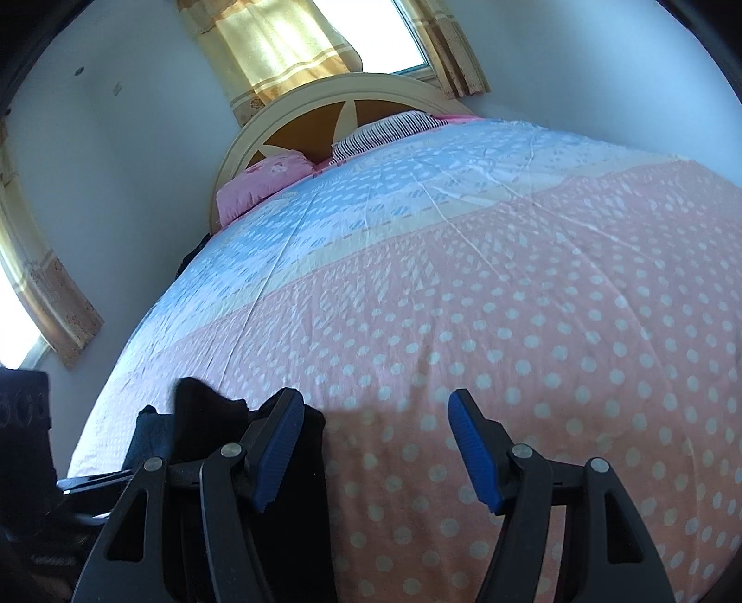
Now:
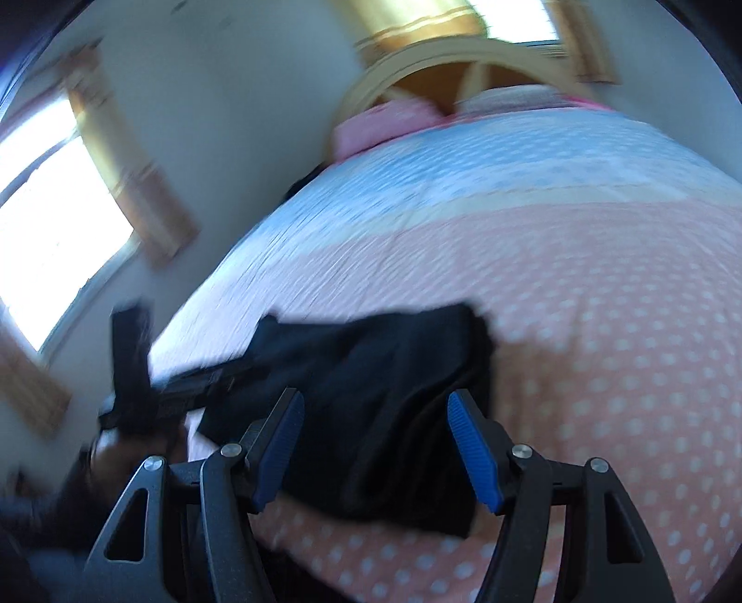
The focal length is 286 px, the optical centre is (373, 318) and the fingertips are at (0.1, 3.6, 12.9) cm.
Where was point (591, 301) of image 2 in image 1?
[441, 337]
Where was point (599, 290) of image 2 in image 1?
[453, 318]
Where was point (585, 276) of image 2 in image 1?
[435, 308]
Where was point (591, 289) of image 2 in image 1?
[442, 322]
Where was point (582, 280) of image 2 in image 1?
[432, 313]
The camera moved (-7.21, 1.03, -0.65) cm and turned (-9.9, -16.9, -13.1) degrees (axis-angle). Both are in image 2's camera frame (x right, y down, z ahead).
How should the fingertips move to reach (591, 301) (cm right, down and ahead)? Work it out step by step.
Match in image 1: (441, 337)
Lens distortion: too large to triangulate
Depth: about 18.3 cm
Right of the camera: about 17.8 cm
Down from the camera: about -1.4 cm
From the fingertips = (right, down, depth) - fingertips = (17.8, -1.4, 18.3) - (0.1, 3.6, 12.9) = (17.7, -5.0, 5.4) cm
If I closed now, would that point be between the fingertips? no
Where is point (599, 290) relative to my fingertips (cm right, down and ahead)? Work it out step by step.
Match in image 1: (453, 318)
Lens distortion: too large to triangulate
Depth: about 18.5 cm
Right of the camera: about 19.2 cm
Down from the camera: about -2.4 cm
From the fingertips = (right, down, depth) - fingertips = (19.2, -2.4, 18.5) - (0.1, 3.6, 12.9) = (19.1, -6.0, 5.6) cm
If I closed now, would that point be between the fingertips? no
